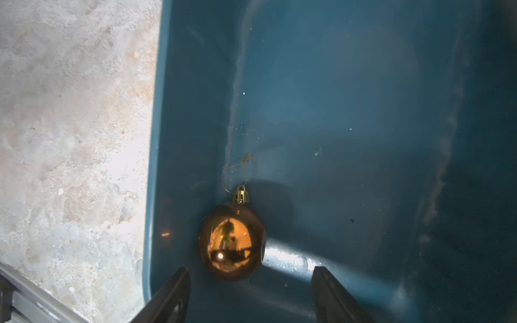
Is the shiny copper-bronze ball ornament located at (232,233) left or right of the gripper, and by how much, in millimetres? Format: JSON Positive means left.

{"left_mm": 13}

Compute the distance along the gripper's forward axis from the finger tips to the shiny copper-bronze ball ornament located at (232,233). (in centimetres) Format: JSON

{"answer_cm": 2.7}

